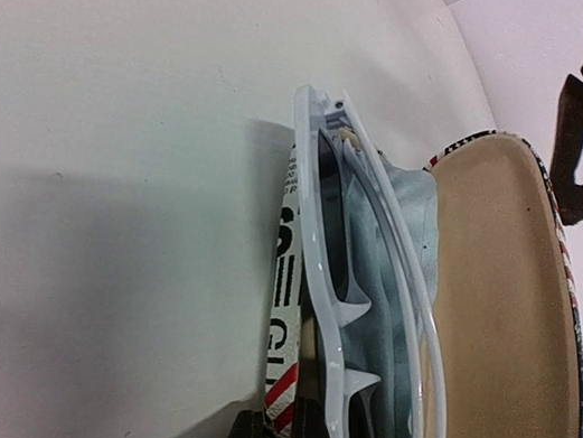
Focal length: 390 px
[INFO] the white sunglasses seen at (342, 297) observed depth: 10 centimetres
[INFO] viewer distance to the spot at (123, 189): 9 centimetres
[INFO] the spot at (534, 2) camera distance: 57 centimetres
